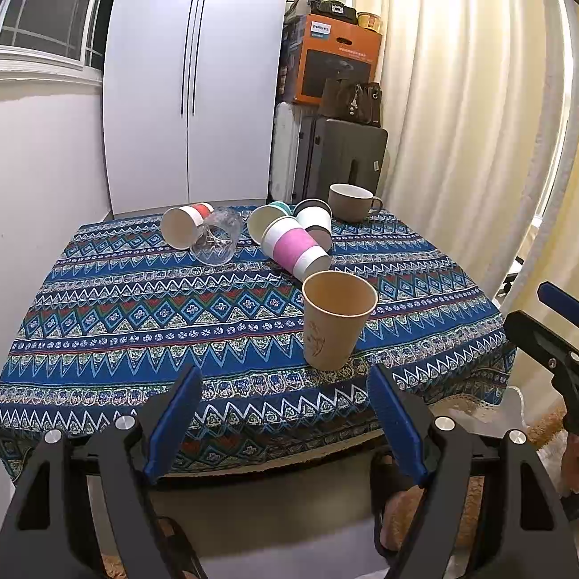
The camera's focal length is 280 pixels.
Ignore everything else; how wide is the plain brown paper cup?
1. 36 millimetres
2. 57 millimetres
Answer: 2
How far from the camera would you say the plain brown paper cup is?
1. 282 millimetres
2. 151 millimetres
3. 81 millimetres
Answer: 1
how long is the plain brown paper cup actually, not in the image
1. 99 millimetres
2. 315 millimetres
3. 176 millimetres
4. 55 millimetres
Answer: 1
